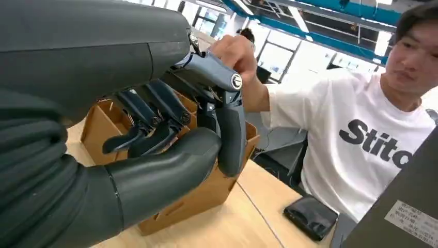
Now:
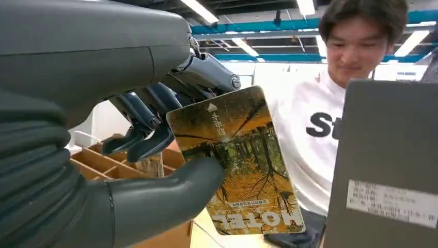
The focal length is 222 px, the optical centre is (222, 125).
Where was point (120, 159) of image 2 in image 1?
hidden
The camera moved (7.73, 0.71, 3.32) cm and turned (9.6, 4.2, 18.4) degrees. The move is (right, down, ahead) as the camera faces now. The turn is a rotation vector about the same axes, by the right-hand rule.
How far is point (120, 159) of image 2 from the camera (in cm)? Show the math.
Match in image 1: hidden, so can't triangulate
Depth ~ 35.0 cm
